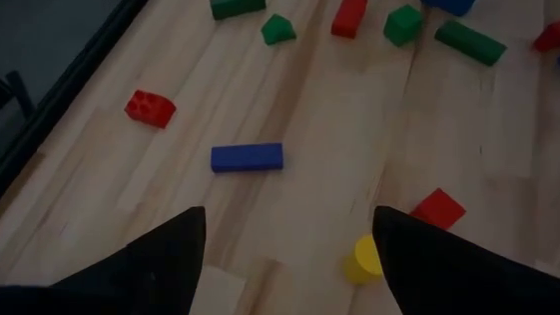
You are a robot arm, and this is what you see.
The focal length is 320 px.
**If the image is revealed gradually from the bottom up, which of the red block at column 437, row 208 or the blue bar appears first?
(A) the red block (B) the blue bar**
A

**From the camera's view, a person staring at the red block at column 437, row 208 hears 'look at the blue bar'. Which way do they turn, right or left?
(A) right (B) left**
B

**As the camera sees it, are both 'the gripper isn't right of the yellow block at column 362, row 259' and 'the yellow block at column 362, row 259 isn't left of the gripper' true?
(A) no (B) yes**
B

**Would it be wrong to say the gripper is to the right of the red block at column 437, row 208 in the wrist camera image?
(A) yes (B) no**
A

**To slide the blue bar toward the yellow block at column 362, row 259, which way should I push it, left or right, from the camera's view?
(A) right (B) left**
A

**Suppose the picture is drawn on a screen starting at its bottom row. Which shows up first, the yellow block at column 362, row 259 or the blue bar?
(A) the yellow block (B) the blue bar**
A

